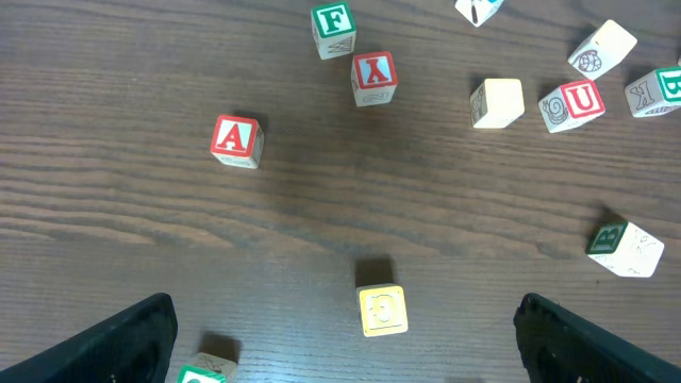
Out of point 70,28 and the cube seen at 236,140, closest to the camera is the cube seen at 236,140.
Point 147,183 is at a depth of 27.0 cm.
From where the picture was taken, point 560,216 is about 28.2 cm away.
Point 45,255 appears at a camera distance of 25.5 cm.
